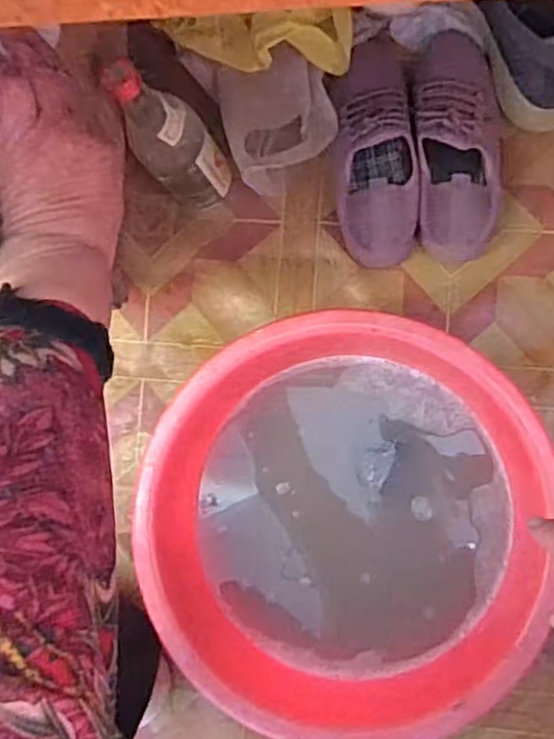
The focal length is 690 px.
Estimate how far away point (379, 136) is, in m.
0.672
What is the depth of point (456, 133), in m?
0.666
